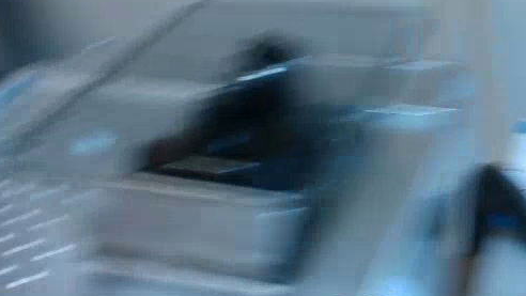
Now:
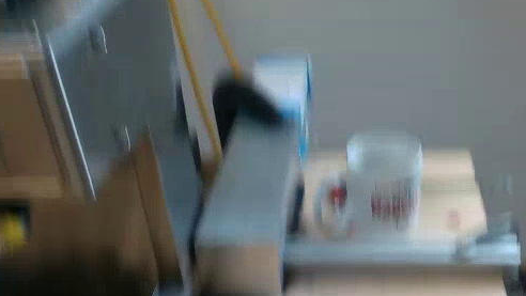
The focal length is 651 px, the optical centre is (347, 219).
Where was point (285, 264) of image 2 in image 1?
out of view
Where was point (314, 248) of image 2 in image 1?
out of view
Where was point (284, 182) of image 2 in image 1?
out of view
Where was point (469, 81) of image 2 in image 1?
out of view
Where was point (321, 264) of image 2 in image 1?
out of view
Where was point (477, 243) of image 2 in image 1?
out of view
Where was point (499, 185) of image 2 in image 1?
out of view
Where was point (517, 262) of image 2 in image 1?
out of view
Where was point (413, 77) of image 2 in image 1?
out of view
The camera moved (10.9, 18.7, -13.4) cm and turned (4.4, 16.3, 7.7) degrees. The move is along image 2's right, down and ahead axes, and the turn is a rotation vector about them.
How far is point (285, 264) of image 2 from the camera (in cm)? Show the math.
Same point in image 1: out of view, so can't triangulate
Estimated depth: about 66.0 cm
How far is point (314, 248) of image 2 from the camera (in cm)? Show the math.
Same point in image 1: out of view, so can't triangulate
Estimated depth: about 66.6 cm
